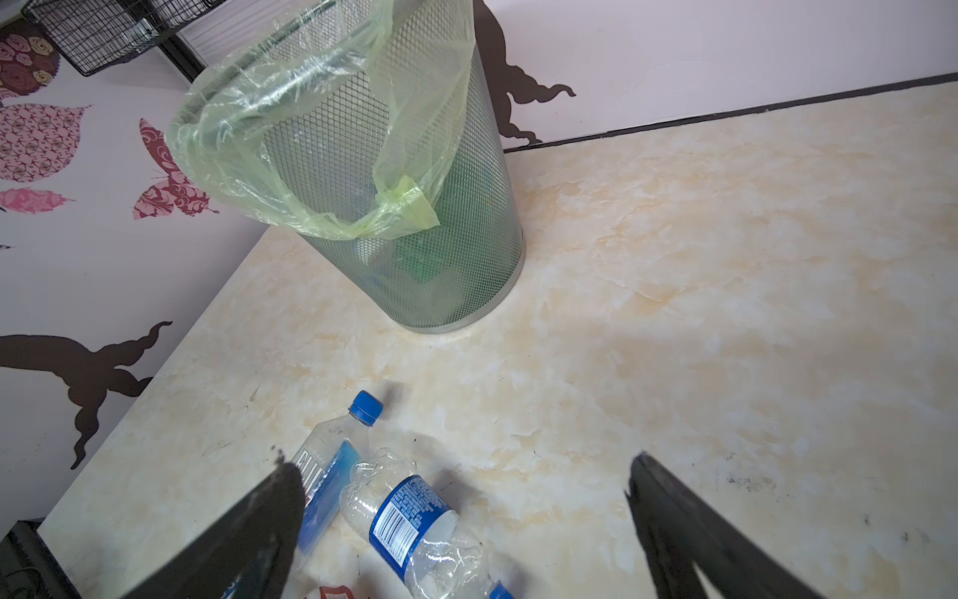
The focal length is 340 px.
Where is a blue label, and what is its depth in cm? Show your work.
Pixel: (414, 506)
Endpoints: (380, 508), (423, 535)
Apparent span = sqrt((423 - 380)^2 + (535 - 508)^2) = 51 px
True span: about 3.9 cm
Depth = focal length * true span / apparent span = 340 * 3.9 / 51 = 26.0 cm
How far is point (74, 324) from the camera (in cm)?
56.4
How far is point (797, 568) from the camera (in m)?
0.20
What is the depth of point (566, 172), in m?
0.49
